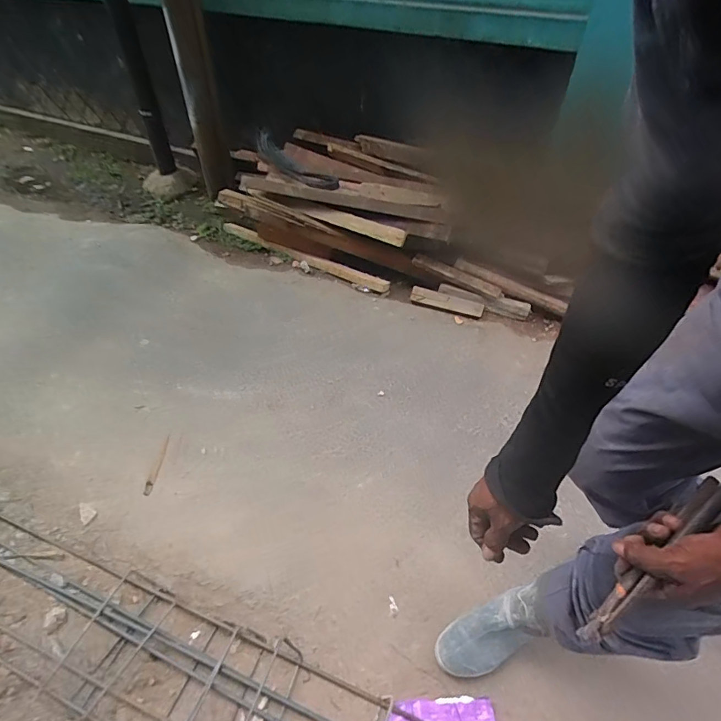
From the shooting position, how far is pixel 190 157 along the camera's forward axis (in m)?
2.203

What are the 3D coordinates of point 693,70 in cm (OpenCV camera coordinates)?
(17.5, -15.2, 22.7)

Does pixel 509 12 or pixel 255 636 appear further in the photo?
pixel 509 12

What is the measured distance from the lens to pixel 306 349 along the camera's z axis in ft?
4.710

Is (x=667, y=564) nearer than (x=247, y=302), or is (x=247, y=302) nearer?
(x=667, y=564)

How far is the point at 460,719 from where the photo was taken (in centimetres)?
80.0

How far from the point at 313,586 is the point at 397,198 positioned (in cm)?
124.7

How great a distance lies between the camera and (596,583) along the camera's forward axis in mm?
589

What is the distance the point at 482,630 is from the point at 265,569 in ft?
1.560

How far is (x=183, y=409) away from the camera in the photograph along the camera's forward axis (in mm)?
1256

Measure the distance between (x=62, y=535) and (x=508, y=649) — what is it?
100.8 cm

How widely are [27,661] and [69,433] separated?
1.773 ft

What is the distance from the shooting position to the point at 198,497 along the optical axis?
1.086 m

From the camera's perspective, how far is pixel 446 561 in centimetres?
99.1

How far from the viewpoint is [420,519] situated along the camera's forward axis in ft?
3.438

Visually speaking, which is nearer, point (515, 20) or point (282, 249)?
point (515, 20)

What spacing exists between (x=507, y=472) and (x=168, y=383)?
1.120m

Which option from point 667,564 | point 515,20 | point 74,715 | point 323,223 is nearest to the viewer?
point 667,564

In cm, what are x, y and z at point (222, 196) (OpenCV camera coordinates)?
(-54.0, -63.9, 168.8)

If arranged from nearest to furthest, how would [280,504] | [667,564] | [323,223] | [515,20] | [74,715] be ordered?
[667,564] < [74,715] < [280,504] < [515,20] < [323,223]

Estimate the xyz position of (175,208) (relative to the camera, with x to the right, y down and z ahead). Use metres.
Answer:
(-0.870, -0.717, 2.038)

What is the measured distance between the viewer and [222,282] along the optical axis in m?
1.659

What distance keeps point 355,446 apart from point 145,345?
0.772 metres
